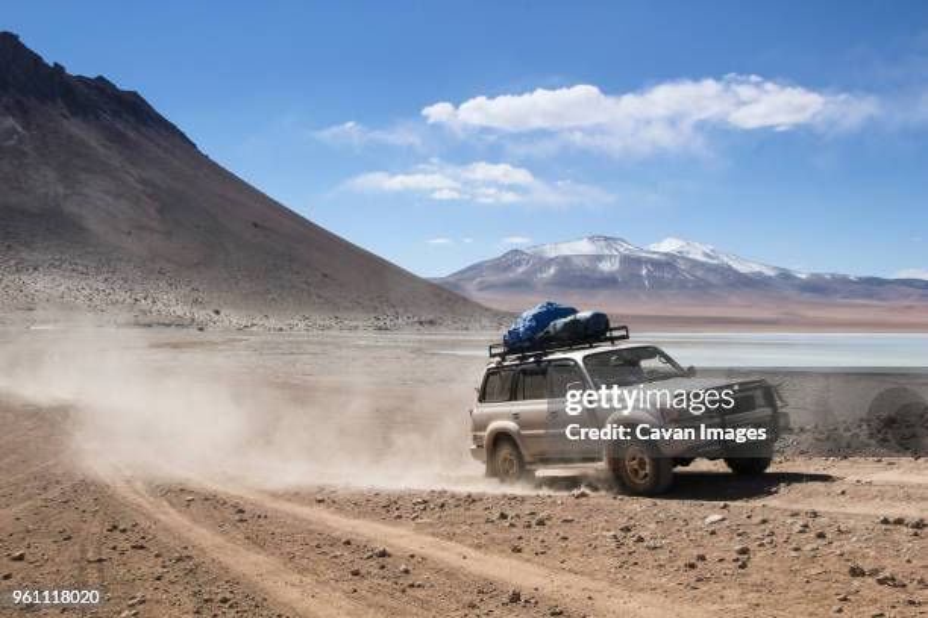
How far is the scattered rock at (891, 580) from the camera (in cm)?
598.4
